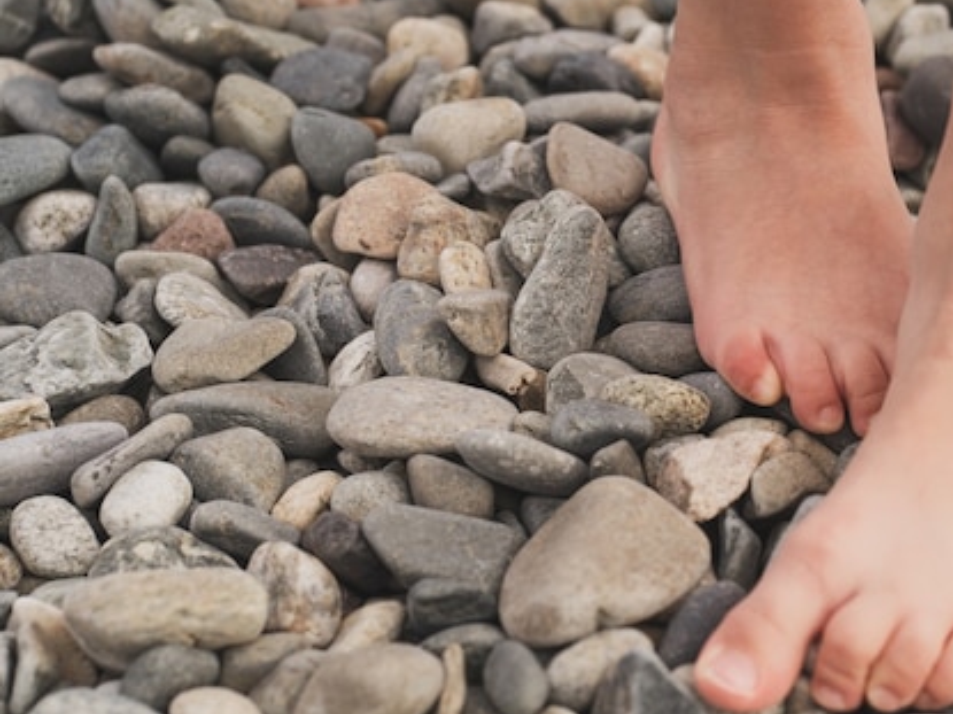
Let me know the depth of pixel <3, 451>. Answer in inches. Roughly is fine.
33 in
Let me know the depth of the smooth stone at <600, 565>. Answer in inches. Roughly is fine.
31 in
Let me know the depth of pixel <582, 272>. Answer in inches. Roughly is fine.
36 in
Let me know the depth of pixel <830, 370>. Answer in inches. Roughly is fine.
34 in
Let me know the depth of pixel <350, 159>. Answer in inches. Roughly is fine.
41 in
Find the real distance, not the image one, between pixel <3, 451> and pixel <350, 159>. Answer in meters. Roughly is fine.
0.24 m
